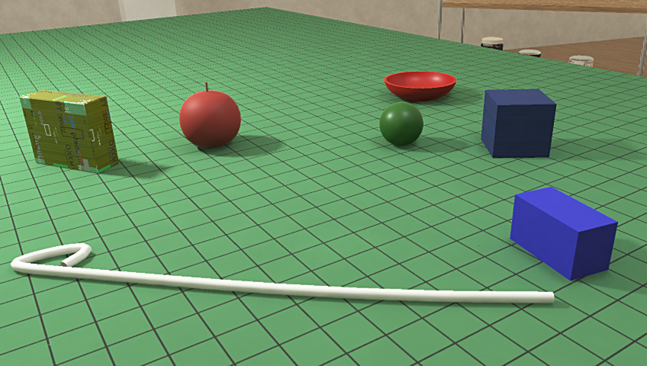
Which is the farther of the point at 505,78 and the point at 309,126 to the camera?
the point at 505,78

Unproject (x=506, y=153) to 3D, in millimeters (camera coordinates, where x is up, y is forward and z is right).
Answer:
(28, 545, 176)

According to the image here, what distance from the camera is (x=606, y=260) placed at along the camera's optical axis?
1.186 ft

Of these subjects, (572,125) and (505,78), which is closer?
(572,125)

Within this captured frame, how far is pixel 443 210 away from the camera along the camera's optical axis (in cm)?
45.0

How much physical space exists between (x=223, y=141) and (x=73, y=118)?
0.14 meters

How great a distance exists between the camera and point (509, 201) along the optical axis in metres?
0.46

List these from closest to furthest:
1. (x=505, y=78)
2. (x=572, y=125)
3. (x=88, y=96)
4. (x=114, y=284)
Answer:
(x=114, y=284) → (x=88, y=96) → (x=572, y=125) → (x=505, y=78)

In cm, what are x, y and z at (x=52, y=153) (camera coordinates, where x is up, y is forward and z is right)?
(2.9, 55.8, -26.7)

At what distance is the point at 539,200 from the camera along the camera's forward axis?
1.255 feet

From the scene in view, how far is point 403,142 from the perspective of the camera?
57.2cm

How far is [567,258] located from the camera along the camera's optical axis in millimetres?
354

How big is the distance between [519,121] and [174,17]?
1.27 metres

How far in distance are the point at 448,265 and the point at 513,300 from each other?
2.10 inches

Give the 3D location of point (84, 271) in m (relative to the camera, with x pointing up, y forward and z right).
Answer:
(-0.058, 0.372, -0.157)

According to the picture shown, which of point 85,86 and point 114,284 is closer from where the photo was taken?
point 114,284

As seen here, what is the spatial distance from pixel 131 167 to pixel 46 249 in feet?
0.55

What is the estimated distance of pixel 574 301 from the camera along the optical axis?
0.34 meters

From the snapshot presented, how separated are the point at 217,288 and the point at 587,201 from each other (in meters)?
0.30

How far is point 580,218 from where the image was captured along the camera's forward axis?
35.7cm

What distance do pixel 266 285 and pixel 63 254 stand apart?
0.521 ft

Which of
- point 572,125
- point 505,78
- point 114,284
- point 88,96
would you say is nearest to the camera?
point 114,284

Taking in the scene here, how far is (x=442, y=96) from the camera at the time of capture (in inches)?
28.66
